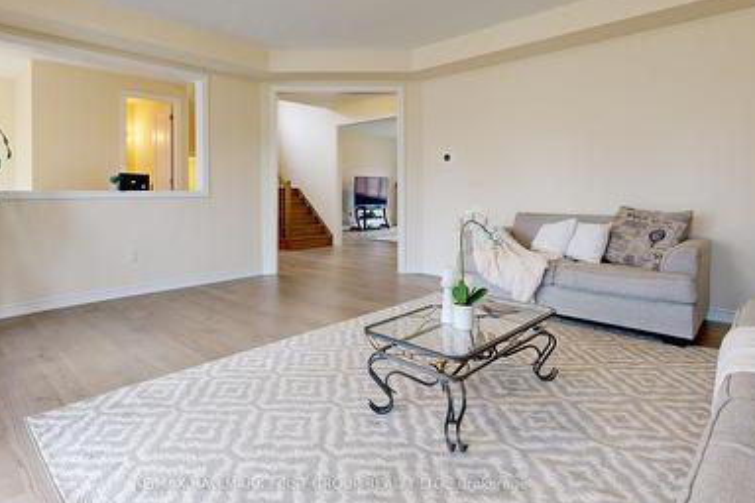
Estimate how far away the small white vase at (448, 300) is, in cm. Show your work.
Edges: (449, 269), (445, 324)
Real size: about 27.0 cm
Size in pixels = sqrt((449 - 445)^2 + (324 - 269)^2) = 55 px
Focal length: about 450 px
Distance from the camera = focal length * real size / size in pixels = 450 * 27.0 / 55 = 220.9 cm
